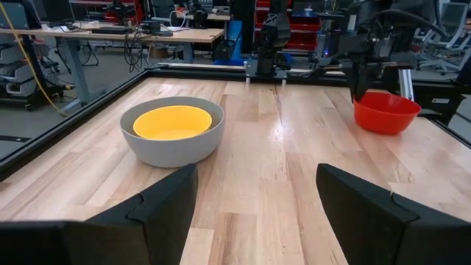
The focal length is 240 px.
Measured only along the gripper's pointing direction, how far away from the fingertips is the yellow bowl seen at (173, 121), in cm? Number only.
30.6

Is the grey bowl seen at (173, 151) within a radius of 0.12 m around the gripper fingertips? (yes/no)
no

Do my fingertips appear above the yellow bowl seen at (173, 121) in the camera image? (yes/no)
no

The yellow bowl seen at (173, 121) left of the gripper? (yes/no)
yes

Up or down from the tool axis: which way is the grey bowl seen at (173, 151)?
down

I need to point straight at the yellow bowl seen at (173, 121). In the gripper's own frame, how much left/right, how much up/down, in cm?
left by 12.5, down by 6.7

